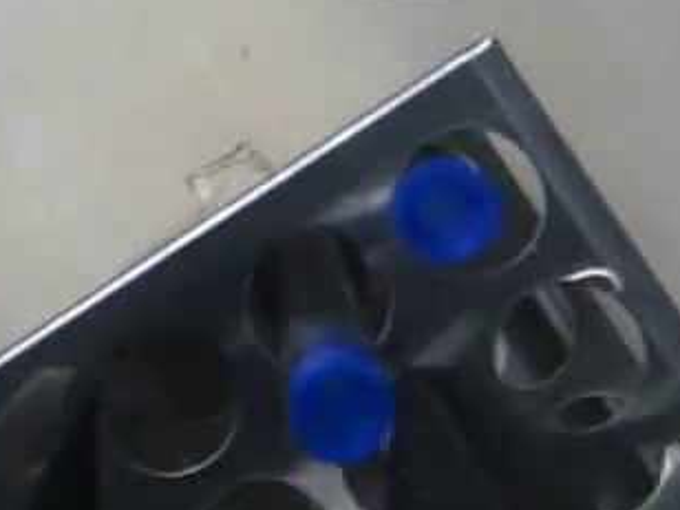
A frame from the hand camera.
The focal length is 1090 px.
Pixel x=407, y=208 or pixel x=455, y=285: which one is farther away from the camera?
[A] pixel x=407, y=208
[B] pixel x=455, y=285
Answer:
[B] pixel x=455, y=285
What's the distance from my viewpoint to pixel x=484, y=279?
[A] 15.7 centimetres
[B] 25.6 centimetres
Answer:
[A] 15.7 centimetres
Which one is closer to the lens, pixel x=162, y=186 or pixel x=252, y=338, in this image?
[A] pixel x=252, y=338
[B] pixel x=162, y=186
Answer:
[A] pixel x=252, y=338
Can you tell me which is farther away, pixel x=557, y=235 or pixel x=374, y=73?
[A] pixel x=557, y=235
[B] pixel x=374, y=73
Answer:
[B] pixel x=374, y=73
How far do you reckon pixel x=162, y=186 is from pixel x=455, y=285?
[A] 5.4 centimetres
[B] 19.0 centimetres
[C] 35.5 centimetres
[D] 10.2 centimetres
Answer:
[D] 10.2 centimetres
